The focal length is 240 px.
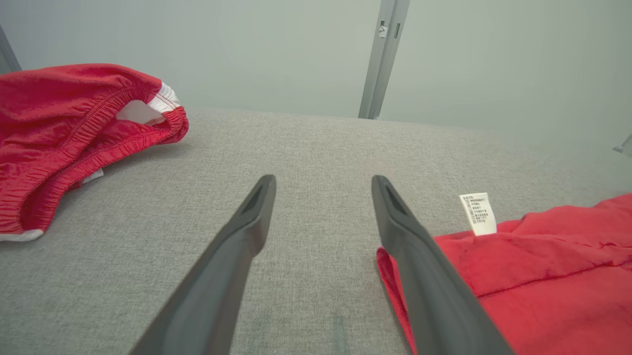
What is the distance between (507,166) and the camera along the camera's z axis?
32.4 cm

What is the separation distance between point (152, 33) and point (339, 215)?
26.97 inches

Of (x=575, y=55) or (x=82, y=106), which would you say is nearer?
(x=82, y=106)

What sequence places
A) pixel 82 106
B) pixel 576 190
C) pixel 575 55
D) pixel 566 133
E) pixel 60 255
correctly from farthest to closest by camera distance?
pixel 566 133 → pixel 575 55 → pixel 576 190 → pixel 82 106 → pixel 60 255

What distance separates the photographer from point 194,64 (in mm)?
635

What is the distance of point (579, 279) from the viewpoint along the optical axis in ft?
0.566

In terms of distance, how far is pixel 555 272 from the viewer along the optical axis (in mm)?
176

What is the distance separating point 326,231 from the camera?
0.208 meters

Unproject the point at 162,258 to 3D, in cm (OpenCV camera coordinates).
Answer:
(-11.6, 6.7, 17.8)

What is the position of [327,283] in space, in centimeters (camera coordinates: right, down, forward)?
(0.8, 8.3, 17.4)

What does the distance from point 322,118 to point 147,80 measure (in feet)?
0.819

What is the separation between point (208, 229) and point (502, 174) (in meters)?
0.350

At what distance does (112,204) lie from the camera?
21.3 centimetres

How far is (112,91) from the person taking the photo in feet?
0.731

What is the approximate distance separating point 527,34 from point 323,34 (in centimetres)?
55.2

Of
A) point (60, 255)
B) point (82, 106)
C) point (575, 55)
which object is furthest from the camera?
point (575, 55)

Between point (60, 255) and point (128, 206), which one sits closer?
point (60, 255)

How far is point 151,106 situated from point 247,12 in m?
0.452

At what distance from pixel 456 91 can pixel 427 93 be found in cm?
8.7

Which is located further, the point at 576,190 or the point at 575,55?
the point at 575,55

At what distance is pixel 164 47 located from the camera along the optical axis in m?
0.607

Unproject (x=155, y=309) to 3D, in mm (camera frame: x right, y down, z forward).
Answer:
(-105, 91, 151)

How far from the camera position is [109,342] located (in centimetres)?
13.5
